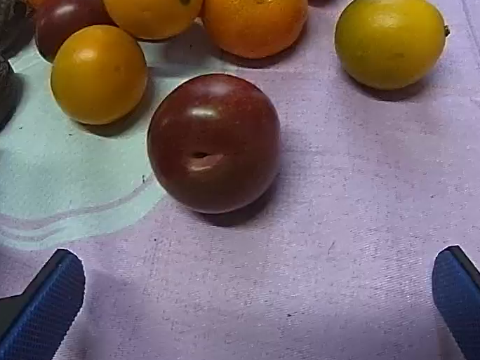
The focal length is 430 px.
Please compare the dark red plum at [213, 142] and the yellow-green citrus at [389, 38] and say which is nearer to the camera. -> the dark red plum
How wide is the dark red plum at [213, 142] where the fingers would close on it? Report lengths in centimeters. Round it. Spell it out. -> four centimetres
